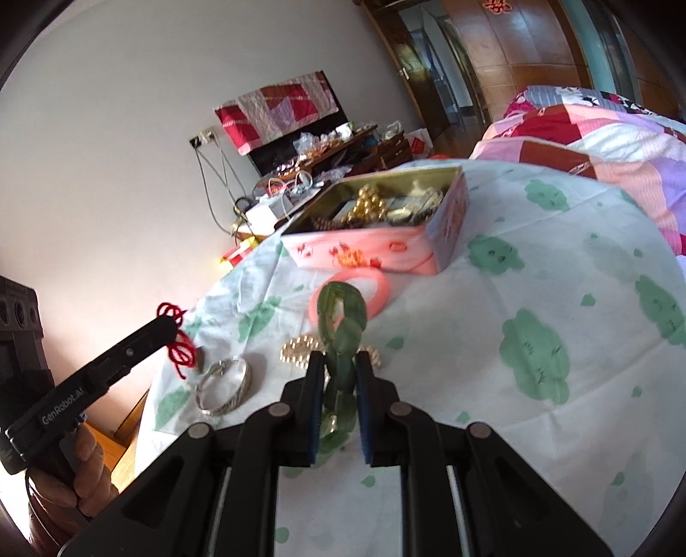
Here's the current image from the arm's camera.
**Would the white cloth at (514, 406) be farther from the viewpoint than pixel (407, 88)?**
no

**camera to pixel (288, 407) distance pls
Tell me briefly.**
Close to 77 mm.

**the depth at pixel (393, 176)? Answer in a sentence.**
I'd say 330 mm.

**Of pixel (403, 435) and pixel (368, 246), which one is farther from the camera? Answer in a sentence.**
Pixel (368, 246) is the farther one.

